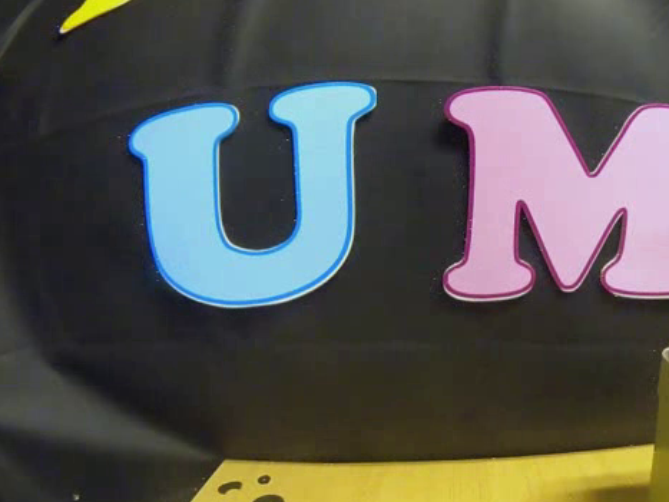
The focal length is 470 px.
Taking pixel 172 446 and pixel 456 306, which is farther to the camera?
pixel 172 446

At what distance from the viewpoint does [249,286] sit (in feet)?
1.887

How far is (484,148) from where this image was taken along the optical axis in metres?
0.507

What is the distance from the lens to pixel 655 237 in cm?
47.9

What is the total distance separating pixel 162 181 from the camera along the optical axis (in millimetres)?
568

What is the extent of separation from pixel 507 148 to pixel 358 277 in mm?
249

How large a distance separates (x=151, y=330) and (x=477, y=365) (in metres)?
0.465

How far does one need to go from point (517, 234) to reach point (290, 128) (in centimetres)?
31.2

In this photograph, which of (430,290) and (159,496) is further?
(159,496)

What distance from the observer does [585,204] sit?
19.51 inches

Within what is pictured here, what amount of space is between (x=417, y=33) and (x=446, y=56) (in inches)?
2.01

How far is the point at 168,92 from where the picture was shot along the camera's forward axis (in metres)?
0.555

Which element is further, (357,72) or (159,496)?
(159,496)

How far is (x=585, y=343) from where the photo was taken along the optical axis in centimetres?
53.2

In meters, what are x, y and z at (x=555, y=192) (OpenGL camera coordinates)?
(0.253, 0.088, -0.500)

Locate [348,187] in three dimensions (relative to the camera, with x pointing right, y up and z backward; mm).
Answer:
(13, 85, -541)

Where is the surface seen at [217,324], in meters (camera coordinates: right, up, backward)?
(-0.163, -0.102, -0.607)

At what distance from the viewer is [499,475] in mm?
581

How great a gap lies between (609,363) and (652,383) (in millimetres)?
90

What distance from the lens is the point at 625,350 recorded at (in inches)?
20.59

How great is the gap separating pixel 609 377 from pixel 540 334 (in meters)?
0.139
